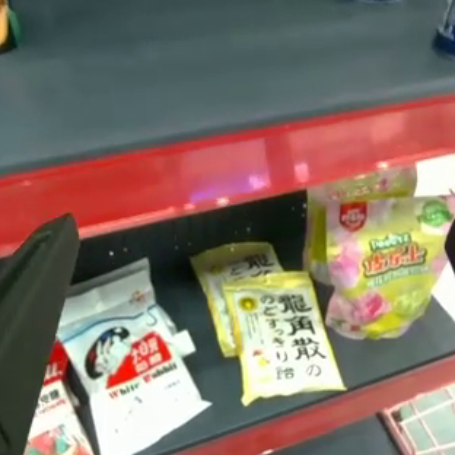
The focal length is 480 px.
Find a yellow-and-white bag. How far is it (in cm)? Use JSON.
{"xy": [282, 334], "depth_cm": 63.9}
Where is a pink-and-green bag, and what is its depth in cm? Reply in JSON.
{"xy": [384, 261], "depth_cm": 59.4}
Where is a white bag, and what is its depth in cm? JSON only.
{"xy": [121, 371], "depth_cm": 58.2}
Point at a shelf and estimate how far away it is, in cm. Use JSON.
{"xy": [201, 94], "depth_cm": 30.3}
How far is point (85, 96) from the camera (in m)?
0.303
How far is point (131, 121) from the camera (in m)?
0.278
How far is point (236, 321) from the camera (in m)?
0.649
